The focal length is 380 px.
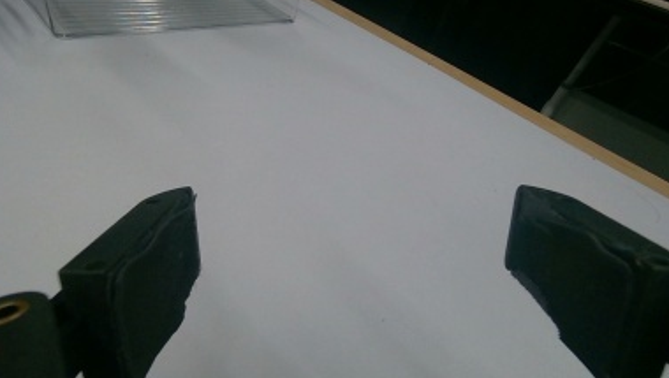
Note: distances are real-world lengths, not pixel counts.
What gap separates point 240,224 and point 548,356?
169 mm

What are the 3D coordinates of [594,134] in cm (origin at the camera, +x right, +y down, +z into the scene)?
(101.5, -21.5, 152.4)

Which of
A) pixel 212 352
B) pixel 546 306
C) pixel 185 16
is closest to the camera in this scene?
pixel 546 306

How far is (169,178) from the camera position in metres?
0.213

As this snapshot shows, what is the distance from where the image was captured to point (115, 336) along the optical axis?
0.060m

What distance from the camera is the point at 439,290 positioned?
207 mm

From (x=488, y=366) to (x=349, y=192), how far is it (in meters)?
0.121

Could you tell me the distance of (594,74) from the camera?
149.6 centimetres

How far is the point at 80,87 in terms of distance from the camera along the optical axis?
0.251 m

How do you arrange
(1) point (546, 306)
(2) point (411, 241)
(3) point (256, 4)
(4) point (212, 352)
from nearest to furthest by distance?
(1) point (546, 306) < (4) point (212, 352) < (2) point (411, 241) < (3) point (256, 4)

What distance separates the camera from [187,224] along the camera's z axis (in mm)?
83

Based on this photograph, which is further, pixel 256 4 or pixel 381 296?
pixel 256 4

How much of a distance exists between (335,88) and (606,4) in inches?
35.90

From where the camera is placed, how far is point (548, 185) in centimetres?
31.8

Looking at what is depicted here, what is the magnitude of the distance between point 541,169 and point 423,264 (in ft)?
0.604

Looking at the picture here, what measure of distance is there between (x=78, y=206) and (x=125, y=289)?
153 mm

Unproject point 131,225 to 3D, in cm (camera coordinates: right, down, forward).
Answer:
(-4.0, 0.7, 7.3)

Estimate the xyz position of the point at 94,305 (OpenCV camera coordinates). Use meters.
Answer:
(-0.038, 0.018, 0.059)

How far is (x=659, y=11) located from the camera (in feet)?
2.814

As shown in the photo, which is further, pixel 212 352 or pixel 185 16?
pixel 185 16

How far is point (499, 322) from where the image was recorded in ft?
0.663

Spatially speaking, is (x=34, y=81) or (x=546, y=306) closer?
(x=546, y=306)

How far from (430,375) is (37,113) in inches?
10.25
